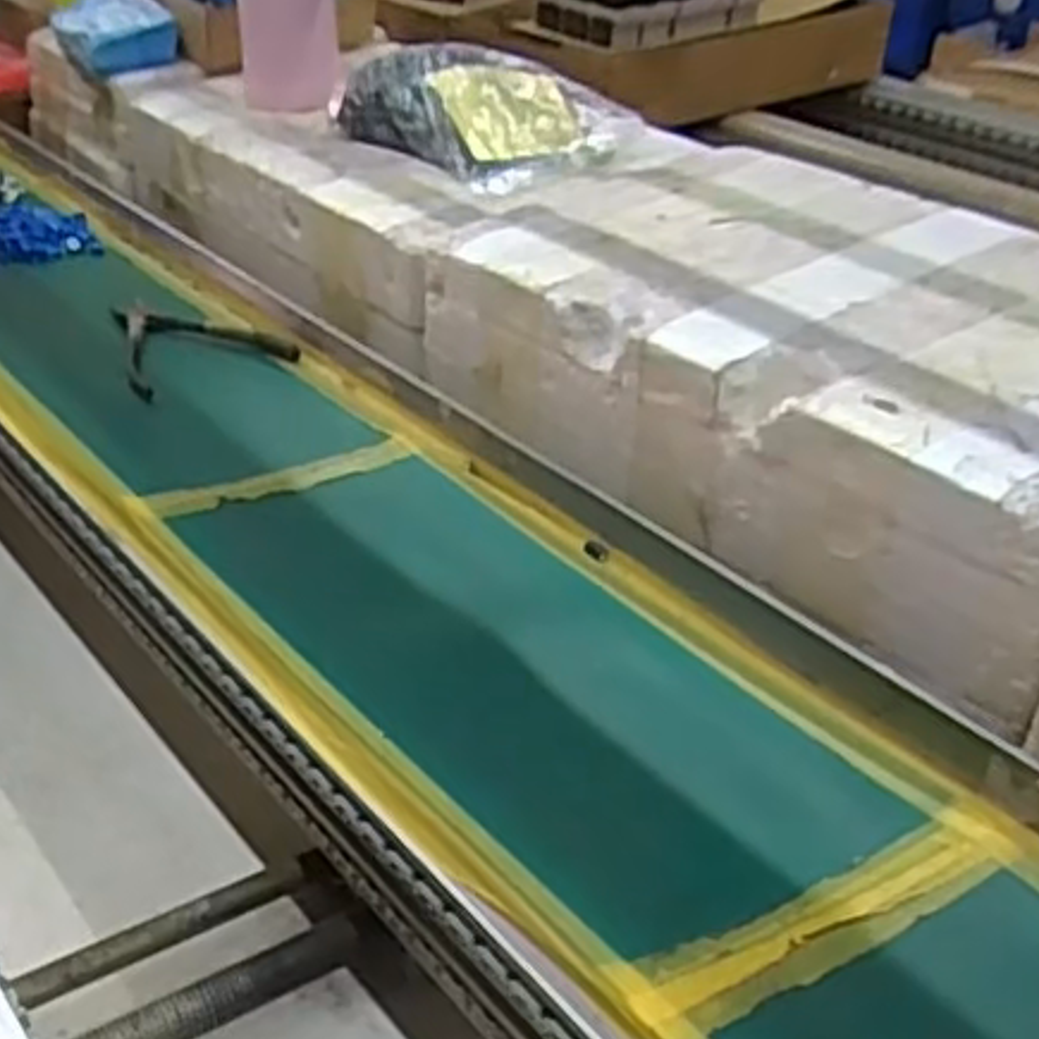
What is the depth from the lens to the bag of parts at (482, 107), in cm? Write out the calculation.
Edges: (358, 62), (612, 156)
True span across the line of sight ~ 20.5 cm
Apparent span = sqrt((612 - 358)**2 + (156 - 62)**2) = 271 px
Focal length ~ 1350 px
Distance = focal length * true span / apparent span = 1350 * 20.5 / 271 = 102.1 cm
